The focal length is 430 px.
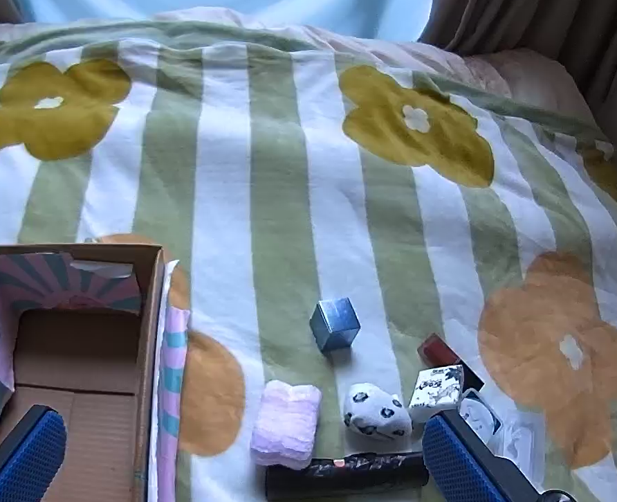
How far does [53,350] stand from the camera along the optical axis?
0.339 meters

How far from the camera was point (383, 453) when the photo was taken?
340 mm

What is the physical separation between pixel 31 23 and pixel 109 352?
2.802 ft

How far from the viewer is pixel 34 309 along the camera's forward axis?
0.345m

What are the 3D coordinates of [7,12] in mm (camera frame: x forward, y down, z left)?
(673, -595, 642)

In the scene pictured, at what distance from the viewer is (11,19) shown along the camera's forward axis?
0.689 metres

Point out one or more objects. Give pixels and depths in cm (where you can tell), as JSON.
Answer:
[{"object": "silver cube", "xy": [334, 325], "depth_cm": 39.0}, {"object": "spotted white pouch", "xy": [374, 412], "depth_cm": 34.4}, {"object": "black tube", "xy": [346, 476]}, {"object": "small patterned box", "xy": [436, 390]}, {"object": "pink fluffy block", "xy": [286, 433]}, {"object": "open cardboard box", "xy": [80, 421], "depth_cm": 30.7}]

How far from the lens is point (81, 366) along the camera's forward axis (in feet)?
1.108

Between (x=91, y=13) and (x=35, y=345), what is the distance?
808mm

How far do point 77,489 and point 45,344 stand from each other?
0.146 meters

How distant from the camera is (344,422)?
0.362 m

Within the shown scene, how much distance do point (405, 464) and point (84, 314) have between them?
331 millimetres

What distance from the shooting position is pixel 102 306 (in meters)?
0.355

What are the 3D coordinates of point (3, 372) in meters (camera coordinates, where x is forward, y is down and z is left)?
(0.295, 0.100, 0.273)

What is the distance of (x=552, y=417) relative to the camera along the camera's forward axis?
39.9cm
